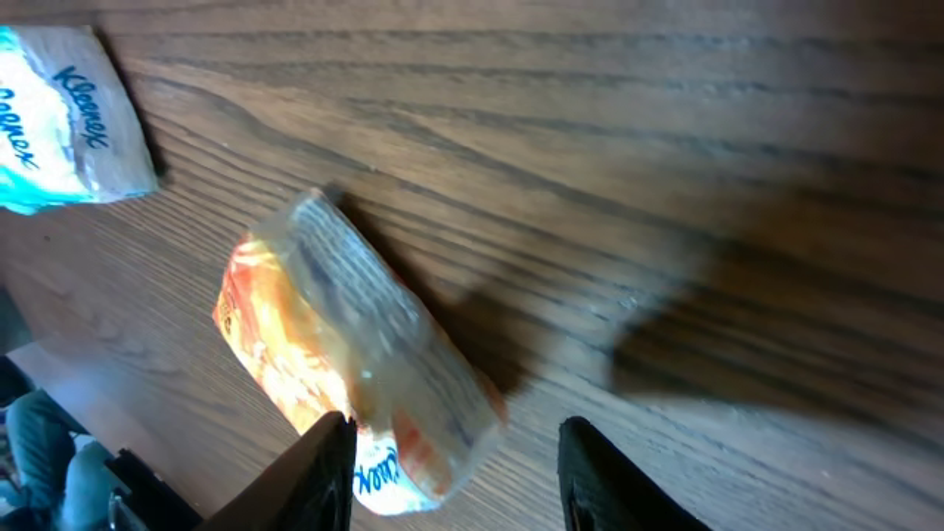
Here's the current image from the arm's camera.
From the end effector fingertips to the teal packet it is 6 inches.
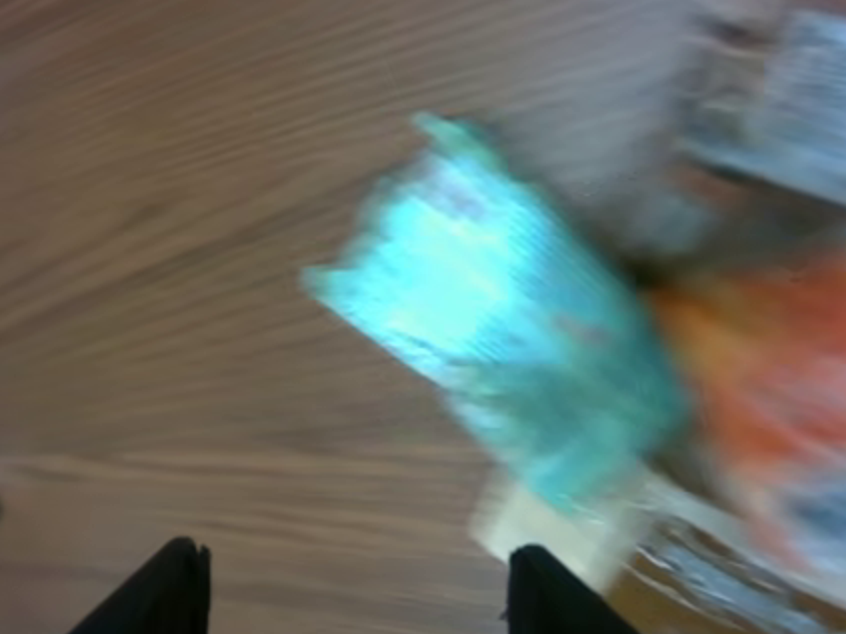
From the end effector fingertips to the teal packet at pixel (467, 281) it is 5 inches.
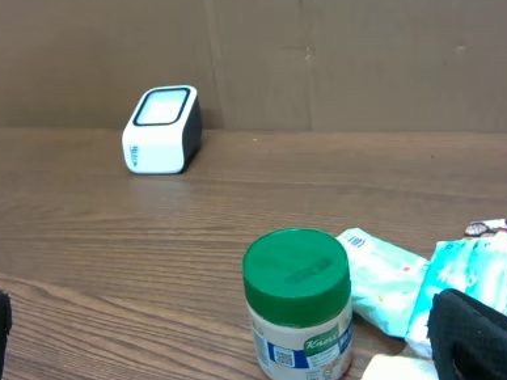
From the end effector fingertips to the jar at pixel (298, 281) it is 6 inches.
